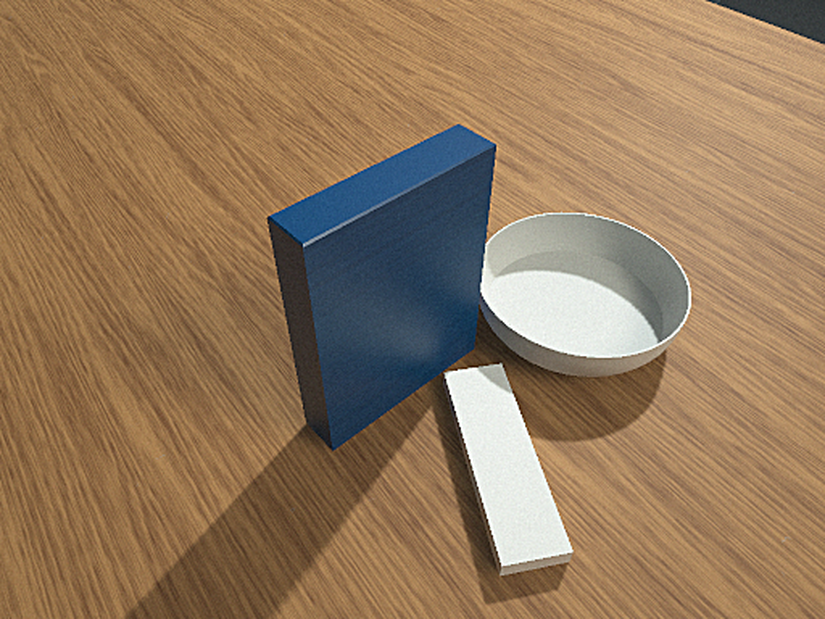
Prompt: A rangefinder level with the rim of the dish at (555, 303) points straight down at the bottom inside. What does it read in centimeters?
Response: 2.4 cm

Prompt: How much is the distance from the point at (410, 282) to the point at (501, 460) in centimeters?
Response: 9.3 cm

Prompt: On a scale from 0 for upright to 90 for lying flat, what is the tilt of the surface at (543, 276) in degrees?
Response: 90 deg

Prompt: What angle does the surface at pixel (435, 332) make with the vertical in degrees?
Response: 0 deg

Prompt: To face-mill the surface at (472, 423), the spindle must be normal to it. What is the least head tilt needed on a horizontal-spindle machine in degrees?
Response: 90 deg

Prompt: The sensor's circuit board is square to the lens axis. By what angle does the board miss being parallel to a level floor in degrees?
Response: 44 deg

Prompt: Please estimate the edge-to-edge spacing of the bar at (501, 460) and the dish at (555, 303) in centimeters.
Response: 1.1 cm

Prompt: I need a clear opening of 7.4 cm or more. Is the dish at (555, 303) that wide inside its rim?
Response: yes

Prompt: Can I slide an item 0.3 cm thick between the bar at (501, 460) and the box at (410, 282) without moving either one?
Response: yes

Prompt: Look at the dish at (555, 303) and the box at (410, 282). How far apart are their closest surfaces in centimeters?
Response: 0.9 cm

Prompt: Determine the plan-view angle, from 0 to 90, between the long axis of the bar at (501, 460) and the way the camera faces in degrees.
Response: 12 deg

